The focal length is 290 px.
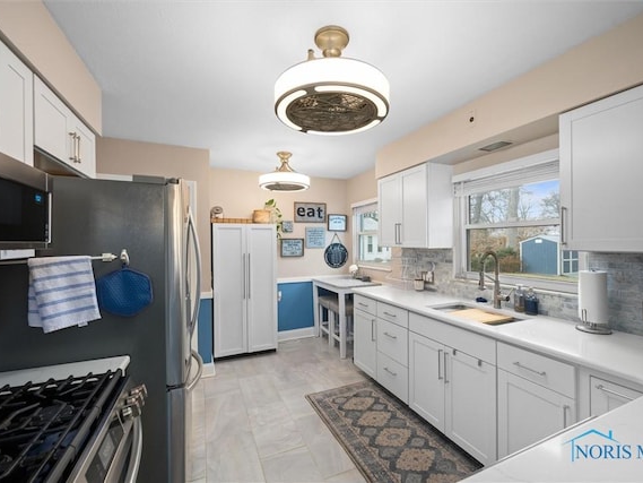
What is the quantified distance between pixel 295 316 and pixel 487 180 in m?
3.13

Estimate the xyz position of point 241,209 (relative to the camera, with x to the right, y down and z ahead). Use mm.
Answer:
(-1162, -461, 4322)

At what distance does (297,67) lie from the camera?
4.16 ft

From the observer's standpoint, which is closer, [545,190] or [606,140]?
[606,140]

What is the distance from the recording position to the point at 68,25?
1486mm

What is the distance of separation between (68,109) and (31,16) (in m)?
0.50

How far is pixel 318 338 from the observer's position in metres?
4.40

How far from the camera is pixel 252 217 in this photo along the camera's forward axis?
13.4ft

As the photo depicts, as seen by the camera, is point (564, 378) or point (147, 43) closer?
point (564, 378)

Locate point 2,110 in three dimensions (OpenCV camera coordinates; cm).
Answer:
(-118, -49, 113)

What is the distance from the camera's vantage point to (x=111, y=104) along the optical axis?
2298 millimetres

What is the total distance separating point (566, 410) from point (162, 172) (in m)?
3.72

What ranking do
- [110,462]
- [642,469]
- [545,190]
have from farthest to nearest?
[545,190] > [110,462] > [642,469]

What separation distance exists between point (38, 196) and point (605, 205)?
2540 mm

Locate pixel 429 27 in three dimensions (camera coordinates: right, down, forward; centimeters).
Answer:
(54, -106, 144)

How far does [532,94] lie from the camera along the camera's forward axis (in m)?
1.79

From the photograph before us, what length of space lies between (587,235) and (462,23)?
129cm

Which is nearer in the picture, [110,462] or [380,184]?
[110,462]

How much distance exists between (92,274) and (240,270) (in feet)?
8.05

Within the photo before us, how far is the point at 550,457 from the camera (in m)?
0.68

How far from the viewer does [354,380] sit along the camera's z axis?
3011mm

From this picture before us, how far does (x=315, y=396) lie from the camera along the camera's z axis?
271 centimetres

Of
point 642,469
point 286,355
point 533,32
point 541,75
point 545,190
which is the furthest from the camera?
point 286,355
